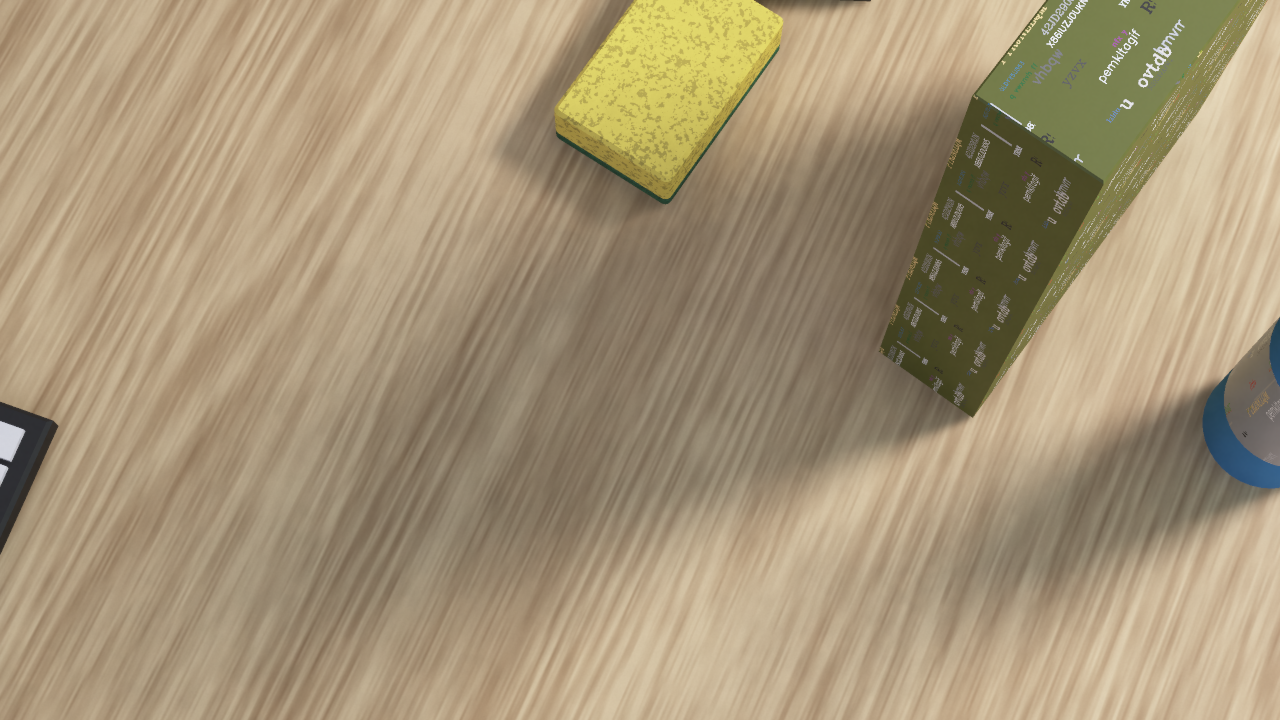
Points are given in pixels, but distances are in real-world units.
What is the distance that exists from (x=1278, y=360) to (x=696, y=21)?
1.076ft

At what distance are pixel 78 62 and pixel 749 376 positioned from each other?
37.3 cm

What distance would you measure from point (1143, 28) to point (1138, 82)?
0.069 feet

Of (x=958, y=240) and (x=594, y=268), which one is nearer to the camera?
(x=958, y=240)

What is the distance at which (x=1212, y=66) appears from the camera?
0.910m

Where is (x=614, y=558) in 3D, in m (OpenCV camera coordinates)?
(-0.012, 0.093, 1.026)

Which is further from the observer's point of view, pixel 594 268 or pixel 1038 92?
pixel 594 268

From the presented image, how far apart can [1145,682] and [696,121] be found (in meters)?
0.338

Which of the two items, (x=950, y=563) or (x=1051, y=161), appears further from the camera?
(x=950, y=563)

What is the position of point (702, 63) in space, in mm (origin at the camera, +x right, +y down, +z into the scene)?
(30, -144, 1065)

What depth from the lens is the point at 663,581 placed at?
102.3 centimetres

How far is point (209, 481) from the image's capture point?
103.7cm

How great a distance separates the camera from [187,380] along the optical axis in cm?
105.1

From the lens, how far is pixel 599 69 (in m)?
1.064

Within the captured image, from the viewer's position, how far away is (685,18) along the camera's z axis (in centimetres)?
107.2

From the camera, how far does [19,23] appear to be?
43.52 inches

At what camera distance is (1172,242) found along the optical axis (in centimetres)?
107.3

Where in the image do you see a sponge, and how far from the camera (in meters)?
[666,87], 1.061 meters
